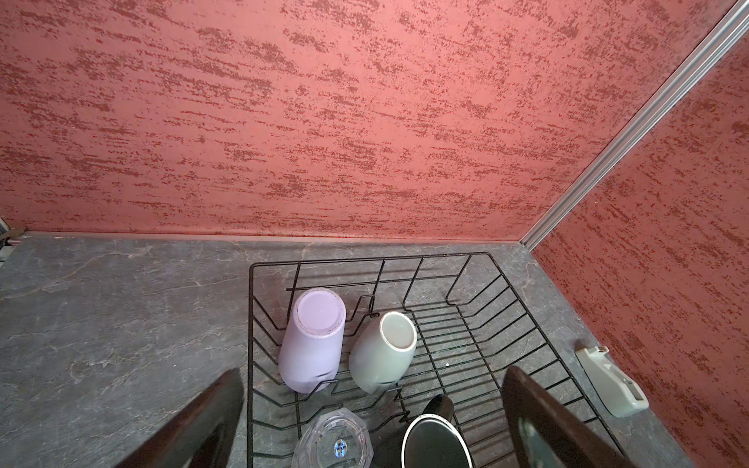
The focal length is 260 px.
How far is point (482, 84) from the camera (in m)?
0.449
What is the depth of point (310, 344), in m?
0.283
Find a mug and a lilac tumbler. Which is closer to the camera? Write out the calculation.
Mug: pixel (383, 350), depth: about 32.6 cm
Lilac tumbler: pixel (313, 338), depth: about 27.8 cm
Comparison: 27.8 < 32.6
Closer: lilac tumbler
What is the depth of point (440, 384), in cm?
42.9
